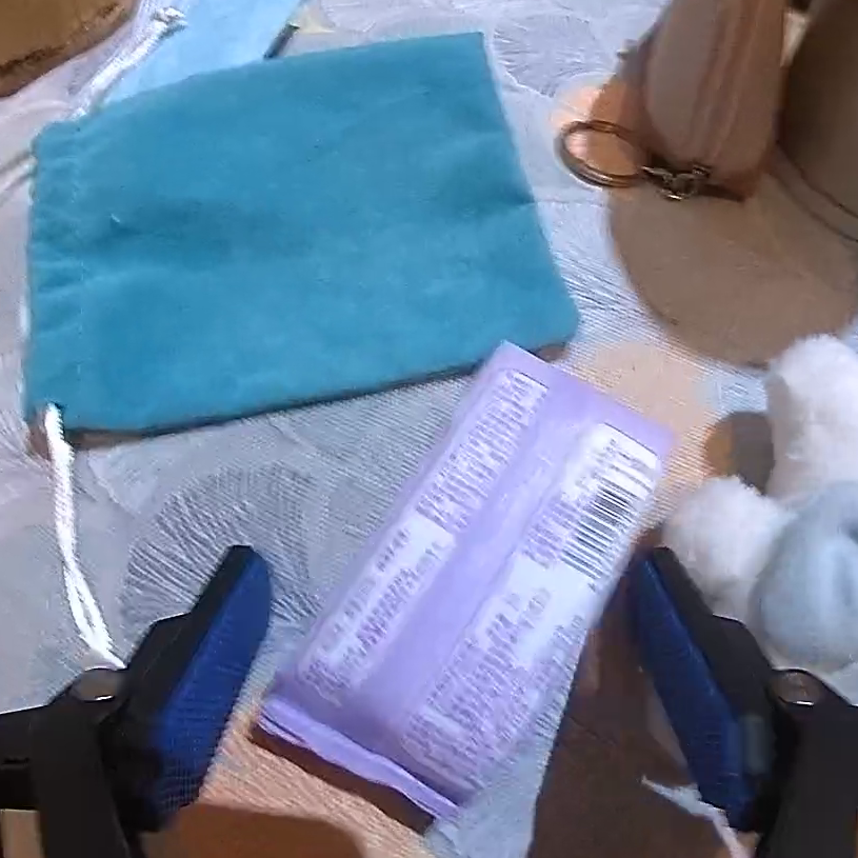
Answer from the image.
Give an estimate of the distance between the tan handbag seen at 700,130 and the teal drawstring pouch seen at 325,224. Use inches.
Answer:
3.8 inches
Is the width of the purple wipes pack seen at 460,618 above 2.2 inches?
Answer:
no
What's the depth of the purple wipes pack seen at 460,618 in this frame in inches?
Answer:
4.0 inches
